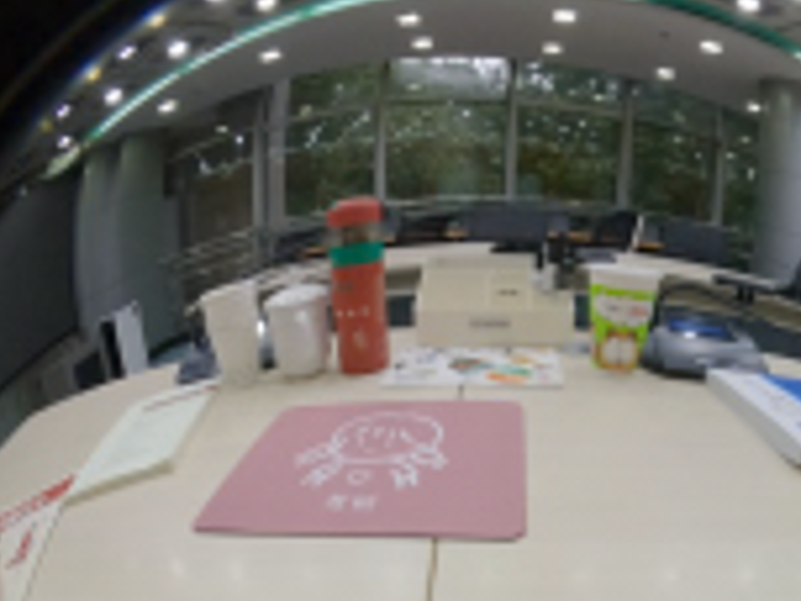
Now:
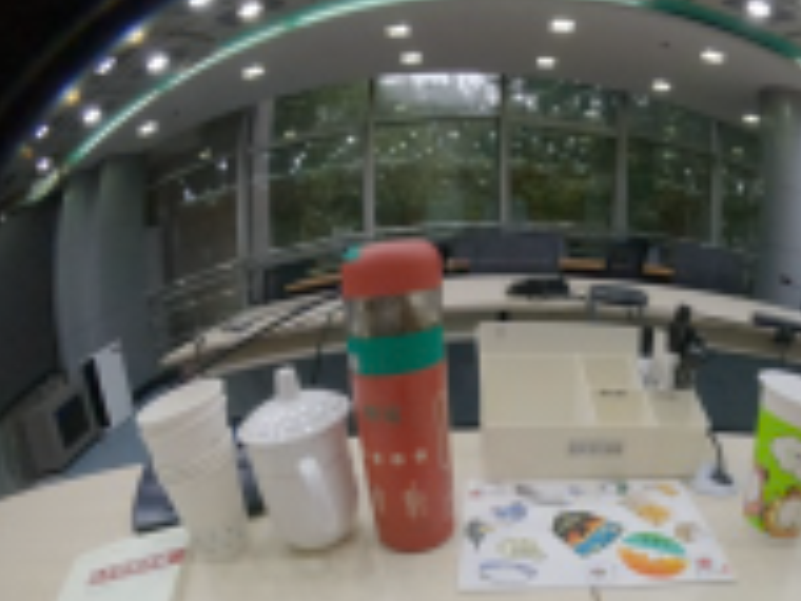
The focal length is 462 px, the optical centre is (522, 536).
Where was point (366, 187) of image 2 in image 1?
[378, 161]
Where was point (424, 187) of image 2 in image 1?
[439, 162]
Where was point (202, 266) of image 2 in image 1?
[217, 234]
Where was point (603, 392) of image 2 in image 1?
[501, 292]
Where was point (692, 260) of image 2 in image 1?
[684, 237]
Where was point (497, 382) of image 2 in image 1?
[432, 288]
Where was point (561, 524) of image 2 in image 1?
[455, 363]
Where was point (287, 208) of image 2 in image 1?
[302, 180]
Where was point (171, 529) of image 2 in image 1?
[207, 379]
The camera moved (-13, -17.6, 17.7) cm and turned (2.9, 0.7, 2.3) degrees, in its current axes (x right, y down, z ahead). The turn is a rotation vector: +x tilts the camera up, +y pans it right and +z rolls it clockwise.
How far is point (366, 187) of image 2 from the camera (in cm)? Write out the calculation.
Match in image 1: (378, 161)
Lens distortion: too large to triangulate
Depth by eye: about 333.6 cm
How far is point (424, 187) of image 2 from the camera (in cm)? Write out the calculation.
Match in image 1: (439, 162)
Lens distortion: too large to triangulate
Depth by eye: about 350.0 cm
